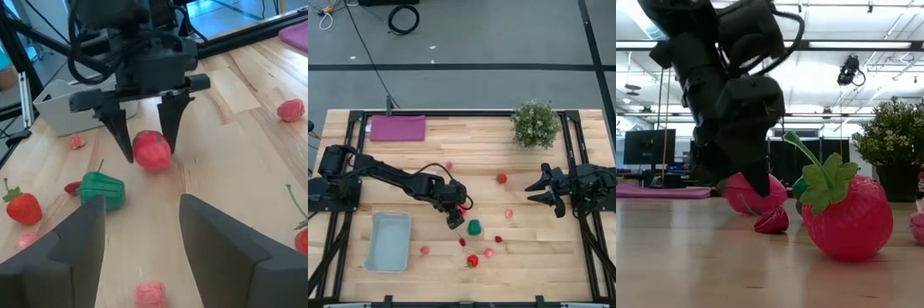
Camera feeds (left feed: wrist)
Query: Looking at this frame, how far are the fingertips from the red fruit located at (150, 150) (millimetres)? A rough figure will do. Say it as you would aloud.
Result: two hundred thirty-five millimetres
